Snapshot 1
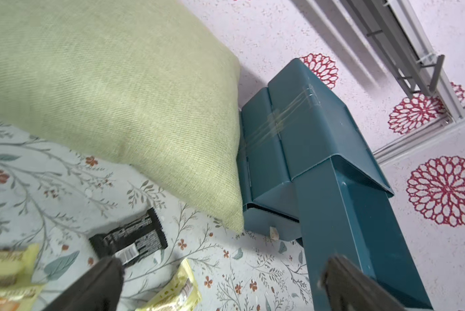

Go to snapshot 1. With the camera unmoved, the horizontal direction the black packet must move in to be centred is right.
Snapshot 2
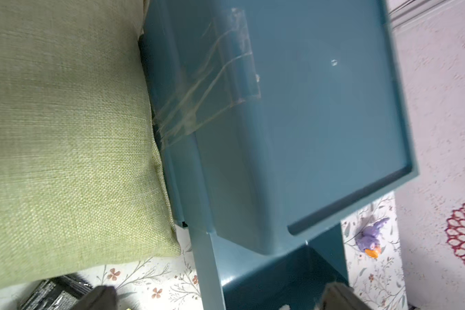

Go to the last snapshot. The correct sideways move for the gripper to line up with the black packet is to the left.
